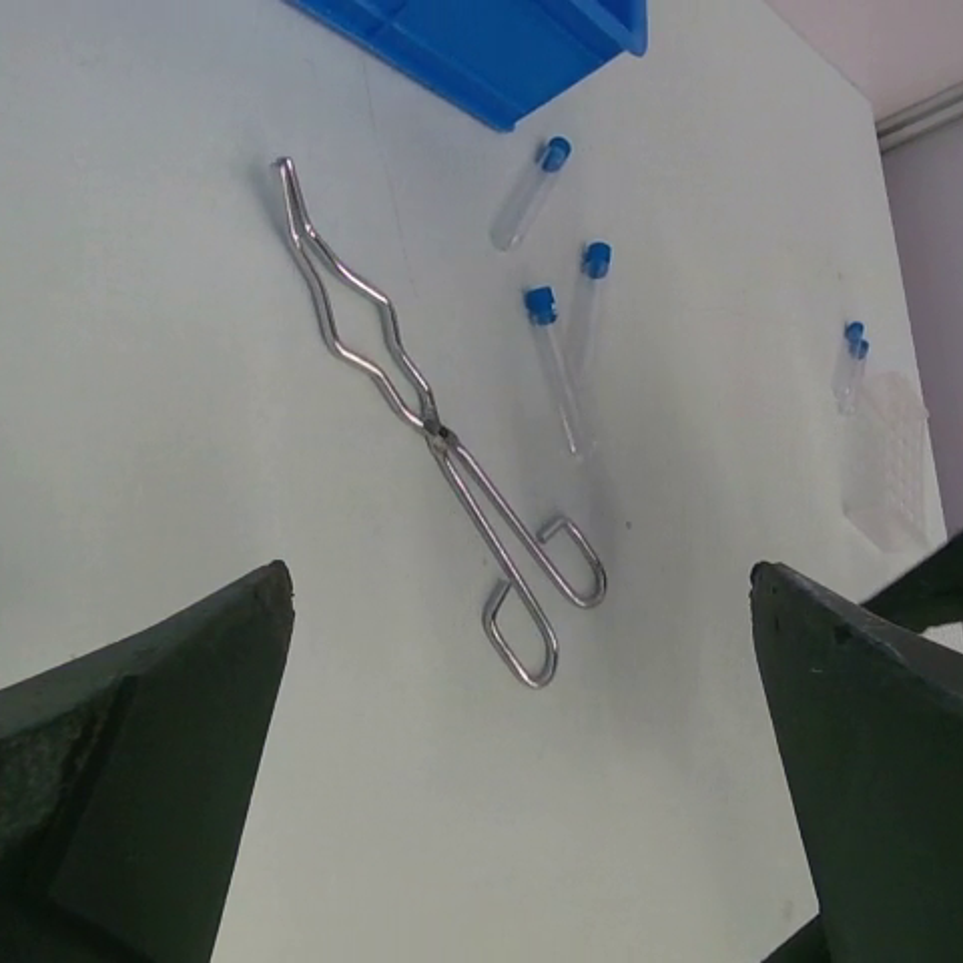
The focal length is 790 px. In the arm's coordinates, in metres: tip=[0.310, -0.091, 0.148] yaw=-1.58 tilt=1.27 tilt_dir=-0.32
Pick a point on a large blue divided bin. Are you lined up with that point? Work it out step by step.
Large blue divided bin: pixel (494, 59)
Going straight down, the gripper lands at: (209, 629)
Gap right in the image ≈ 0.088 m
Gap up in the image ≈ 0.252 m
Image right, in the arm's axes = (cos(yaw), sin(yaw)) = (cos(-1.58), sin(-1.58)) = (-0.009, -1.000)
Image up, in the arm's axes = (-sin(yaw), cos(yaw)) = (1.000, -0.009)
Move = gap right * image right + gap up * image up = 0.088 * (-0.009, -1.000) + 0.252 * (1.000, -0.009) = (0.251, -0.090) m
Target = tip + move = (0.310, -0.091) + (0.251, -0.090) = (0.561, -0.181) m
Length of the move = sqrt(0.251^2 + (-0.090)^2) = 0.267 m
Lined up (within 0.02 m)? 0.267 >= 0.02, so no
